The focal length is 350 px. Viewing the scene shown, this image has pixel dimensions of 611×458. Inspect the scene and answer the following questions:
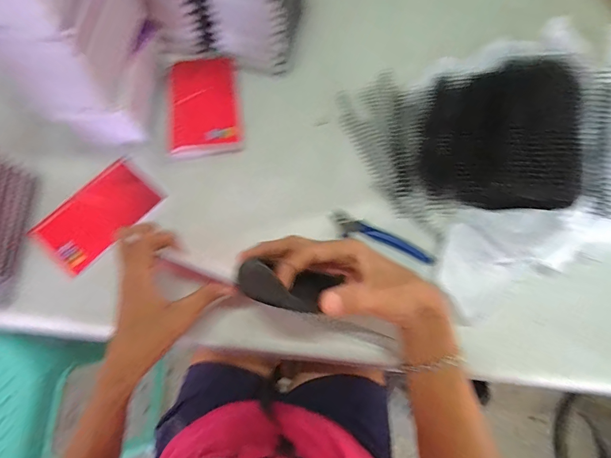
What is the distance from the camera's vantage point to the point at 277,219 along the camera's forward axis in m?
0.424

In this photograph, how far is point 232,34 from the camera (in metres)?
0.440

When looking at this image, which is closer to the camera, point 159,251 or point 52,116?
point 159,251

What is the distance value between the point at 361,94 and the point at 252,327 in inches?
12.75

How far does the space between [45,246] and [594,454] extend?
1.388 meters

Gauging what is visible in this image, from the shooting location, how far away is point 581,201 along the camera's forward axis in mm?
389

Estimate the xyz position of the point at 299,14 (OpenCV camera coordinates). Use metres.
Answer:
(-0.008, -0.300, 0.495)

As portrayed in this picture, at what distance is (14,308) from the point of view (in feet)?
1.202

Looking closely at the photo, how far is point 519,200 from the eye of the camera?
40.1 cm

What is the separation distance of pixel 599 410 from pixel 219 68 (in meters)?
1.316

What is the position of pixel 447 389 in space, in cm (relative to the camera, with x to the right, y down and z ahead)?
(13.0, 14.6, 32.3)

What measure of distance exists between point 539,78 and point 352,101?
0.719 feet

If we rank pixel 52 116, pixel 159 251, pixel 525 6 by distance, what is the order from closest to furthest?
pixel 159 251 → pixel 52 116 → pixel 525 6

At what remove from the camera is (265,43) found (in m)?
0.433

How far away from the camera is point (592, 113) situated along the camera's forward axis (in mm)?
405

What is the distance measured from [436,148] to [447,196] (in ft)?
0.209

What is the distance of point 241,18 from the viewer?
418mm

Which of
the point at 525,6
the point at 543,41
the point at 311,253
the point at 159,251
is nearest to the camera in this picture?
the point at 311,253

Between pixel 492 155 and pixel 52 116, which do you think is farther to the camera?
pixel 492 155

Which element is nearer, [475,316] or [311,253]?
[311,253]

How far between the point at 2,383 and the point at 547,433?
133.4cm

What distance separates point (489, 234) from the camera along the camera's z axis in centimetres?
40.6

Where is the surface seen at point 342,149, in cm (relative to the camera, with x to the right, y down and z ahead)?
(4.8, -10.1, 45.0)
